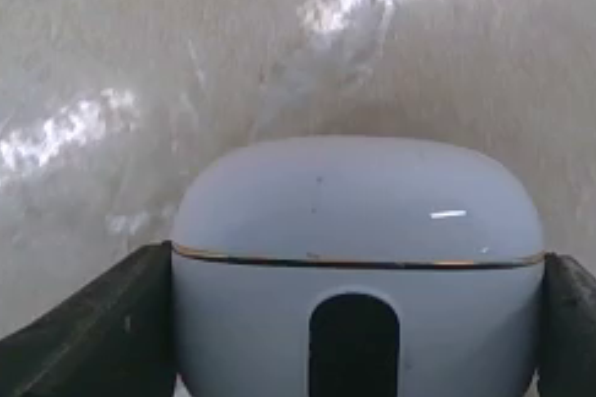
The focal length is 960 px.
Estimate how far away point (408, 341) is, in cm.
12.9
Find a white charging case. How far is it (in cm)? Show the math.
Location: (354, 273)
Edges: (175, 292), (538, 292)
Apparent span = 538 - 175 = 363 px
Physical span ≈ 5.0 cm
Distance from the camera = focal length * physical span / apparent span = 960 * 5.0 / 363 = 13.2 cm
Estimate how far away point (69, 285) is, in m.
0.17
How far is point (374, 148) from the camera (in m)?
0.13
